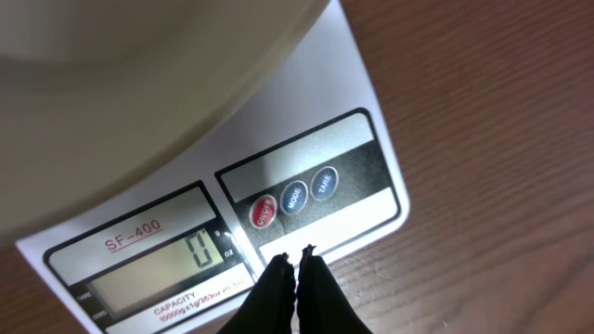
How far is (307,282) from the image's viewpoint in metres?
0.08

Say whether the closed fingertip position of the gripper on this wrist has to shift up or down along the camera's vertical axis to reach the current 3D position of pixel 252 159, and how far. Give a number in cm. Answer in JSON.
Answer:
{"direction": "up", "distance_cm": 3.7}

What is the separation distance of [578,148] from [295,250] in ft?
0.55

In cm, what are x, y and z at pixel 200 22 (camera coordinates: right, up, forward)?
(-3.0, 4.3, 8.9)

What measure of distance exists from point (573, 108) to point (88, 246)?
24.3 centimetres

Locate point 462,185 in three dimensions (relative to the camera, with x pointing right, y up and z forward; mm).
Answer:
(86, -9, 159)

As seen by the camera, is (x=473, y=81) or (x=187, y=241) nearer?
(x=187, y=241)

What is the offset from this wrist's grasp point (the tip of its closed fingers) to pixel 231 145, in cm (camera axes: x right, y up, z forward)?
(-2.6, 4.2, 2.3)

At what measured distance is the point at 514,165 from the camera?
16.1 cm

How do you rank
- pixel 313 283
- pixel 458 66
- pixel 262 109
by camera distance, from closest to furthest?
pixel 313 283 → pixel 262 109 → pixel 458 66

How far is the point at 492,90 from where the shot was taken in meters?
0.15

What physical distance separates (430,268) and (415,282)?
0.036ft

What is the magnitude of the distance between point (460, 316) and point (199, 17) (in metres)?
0.20

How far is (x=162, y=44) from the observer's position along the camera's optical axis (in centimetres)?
9.1

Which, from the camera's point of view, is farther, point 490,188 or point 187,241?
point 490,188

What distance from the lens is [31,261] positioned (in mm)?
115

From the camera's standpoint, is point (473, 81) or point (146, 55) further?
point (473, 81)

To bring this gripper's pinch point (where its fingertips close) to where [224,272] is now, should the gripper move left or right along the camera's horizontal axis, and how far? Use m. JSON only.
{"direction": "left", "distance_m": 0.032}

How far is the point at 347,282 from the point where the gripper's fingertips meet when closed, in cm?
7.2

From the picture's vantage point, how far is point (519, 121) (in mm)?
158

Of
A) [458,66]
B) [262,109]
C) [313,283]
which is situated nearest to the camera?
[313,283]

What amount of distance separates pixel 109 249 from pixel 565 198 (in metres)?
0.23

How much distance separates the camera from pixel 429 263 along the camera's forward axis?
16.2 centimetres

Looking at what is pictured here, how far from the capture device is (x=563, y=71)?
15.8cm

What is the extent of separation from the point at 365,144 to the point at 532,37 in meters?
0.11

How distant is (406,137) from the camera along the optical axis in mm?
151

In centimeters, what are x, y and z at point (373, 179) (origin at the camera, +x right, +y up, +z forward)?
(3.2, -0.5, 13.3)
